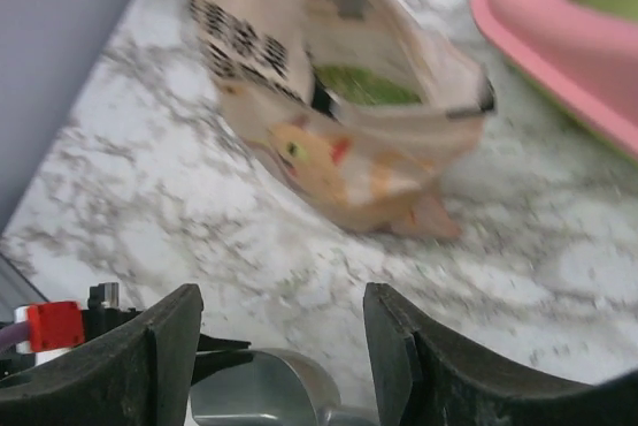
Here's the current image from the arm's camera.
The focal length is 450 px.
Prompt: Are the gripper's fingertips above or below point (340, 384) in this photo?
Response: above

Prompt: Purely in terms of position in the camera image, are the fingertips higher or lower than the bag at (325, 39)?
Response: lower

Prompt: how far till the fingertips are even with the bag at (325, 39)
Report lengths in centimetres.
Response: 17.7 cm

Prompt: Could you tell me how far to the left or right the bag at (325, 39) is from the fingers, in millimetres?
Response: 23 mm right

